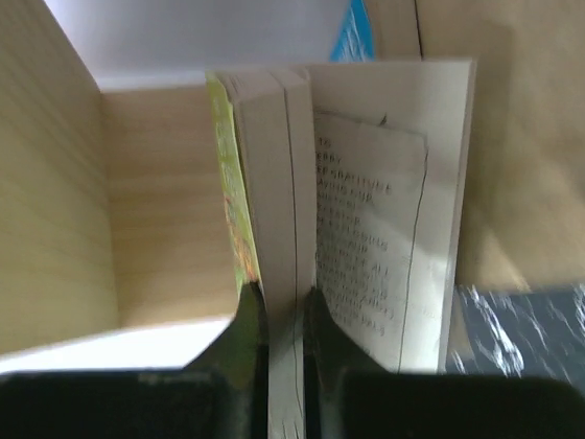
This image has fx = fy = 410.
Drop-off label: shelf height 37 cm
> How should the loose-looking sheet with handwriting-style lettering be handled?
Hold it gently by its edges so that it doesn't crease or tear.
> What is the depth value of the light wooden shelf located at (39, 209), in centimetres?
Around 20.0 centimetres.
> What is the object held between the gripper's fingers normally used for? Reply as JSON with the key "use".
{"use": "reading"}
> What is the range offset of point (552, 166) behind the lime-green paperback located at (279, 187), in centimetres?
Approximately 3.1 centimetres.
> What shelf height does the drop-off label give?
The label gives a shelf height of 37 cm.
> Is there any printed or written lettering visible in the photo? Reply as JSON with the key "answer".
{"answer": "yes"}
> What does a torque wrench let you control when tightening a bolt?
It lets you control how much turning force is applied to the bolt.
